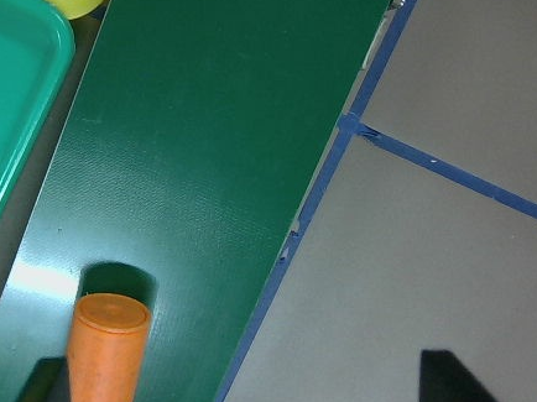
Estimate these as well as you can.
**Which side would I find the orange cylinder on relative to my fingers, left or right?**
left

**How far ahead of the fingertips, in the direction they point, is the orange cylinder? A rough figure will do. Write numbers in words.**
seventeen centimetres

